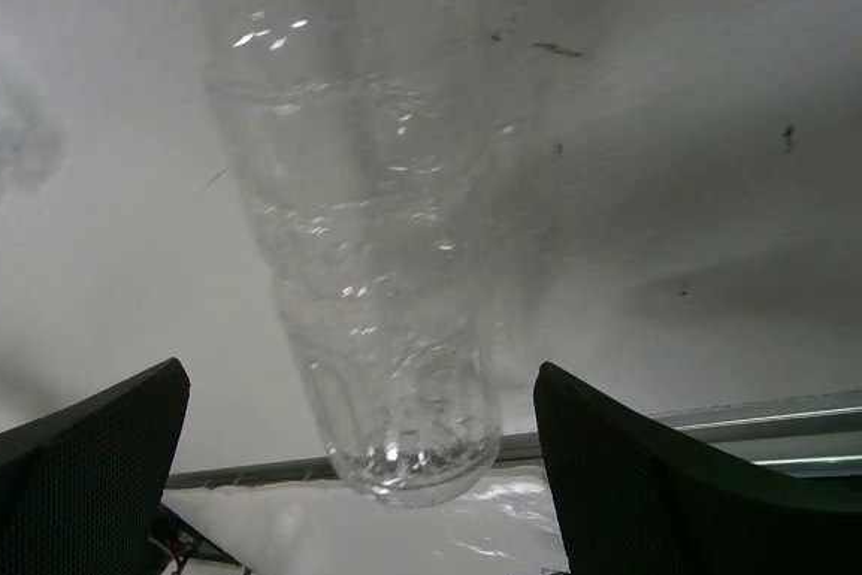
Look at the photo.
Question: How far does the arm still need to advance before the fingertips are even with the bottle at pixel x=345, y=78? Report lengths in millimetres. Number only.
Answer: 74

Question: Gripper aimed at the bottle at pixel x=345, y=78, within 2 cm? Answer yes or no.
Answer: no

